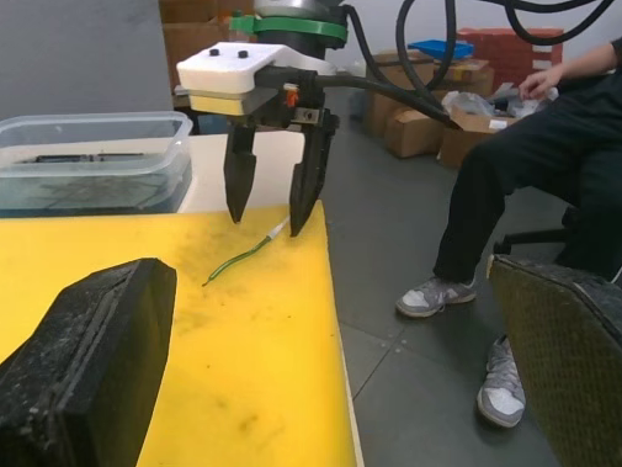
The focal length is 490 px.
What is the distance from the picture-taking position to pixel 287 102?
0.941ft

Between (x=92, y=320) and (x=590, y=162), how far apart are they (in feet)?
4.29

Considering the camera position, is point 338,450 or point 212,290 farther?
point 212,290

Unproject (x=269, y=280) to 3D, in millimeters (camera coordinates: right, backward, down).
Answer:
(-28, -314, 30)

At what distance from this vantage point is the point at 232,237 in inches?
14.03

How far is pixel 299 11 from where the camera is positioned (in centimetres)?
30.8

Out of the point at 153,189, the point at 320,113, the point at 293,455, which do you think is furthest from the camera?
the point at 153,189

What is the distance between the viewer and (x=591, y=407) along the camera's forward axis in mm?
70

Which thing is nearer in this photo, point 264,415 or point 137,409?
point 137,409

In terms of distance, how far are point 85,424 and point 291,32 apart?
0.30 metres

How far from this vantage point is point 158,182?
1.313ft

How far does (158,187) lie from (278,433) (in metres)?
0.25

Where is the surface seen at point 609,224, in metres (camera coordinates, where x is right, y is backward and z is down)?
(0.649, -1.092, -0.019)

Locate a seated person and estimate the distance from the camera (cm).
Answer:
(557, 171), 124.0 cm

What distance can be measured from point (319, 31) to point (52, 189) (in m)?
0.25

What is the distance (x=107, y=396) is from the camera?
0.06 m

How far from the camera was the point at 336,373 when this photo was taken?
249mm

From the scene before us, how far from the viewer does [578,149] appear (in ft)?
3.91
